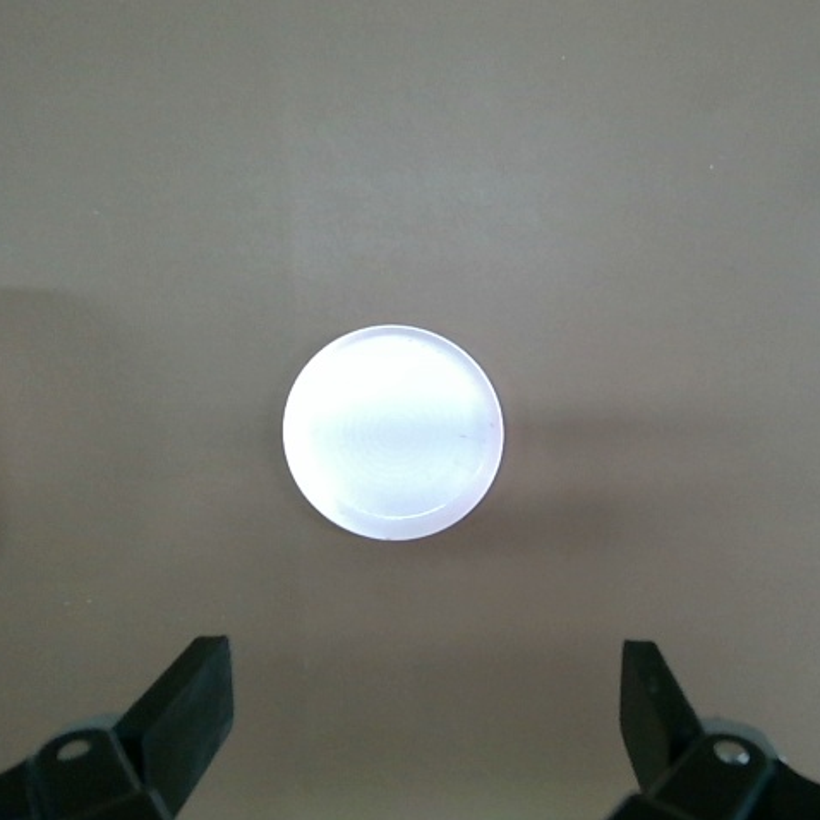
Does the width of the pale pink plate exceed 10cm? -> yes
